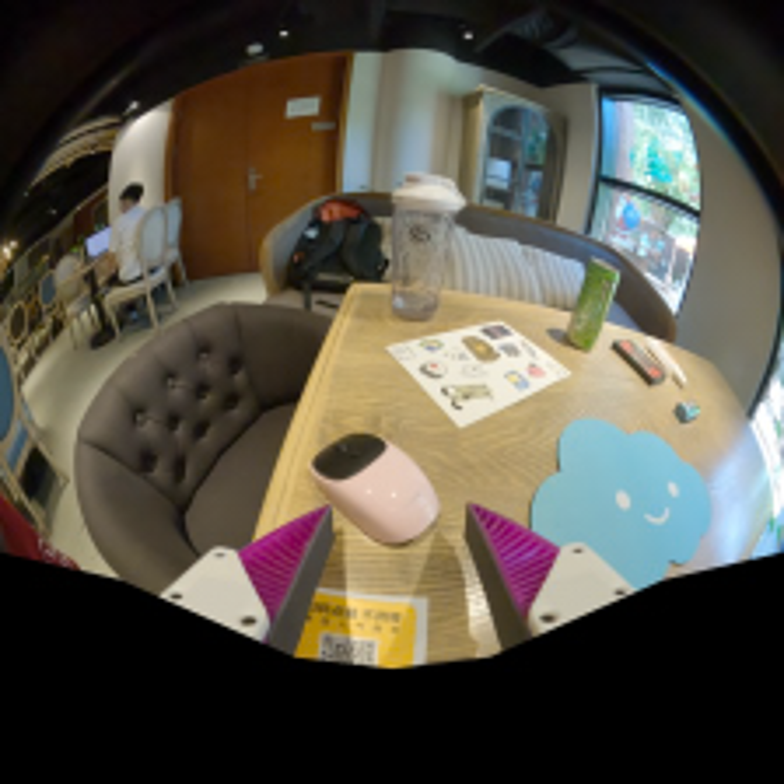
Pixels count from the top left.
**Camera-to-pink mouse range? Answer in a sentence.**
It's about 20.4 centimetres away.

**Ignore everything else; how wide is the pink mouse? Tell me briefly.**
Just about 6.1 centimetres.

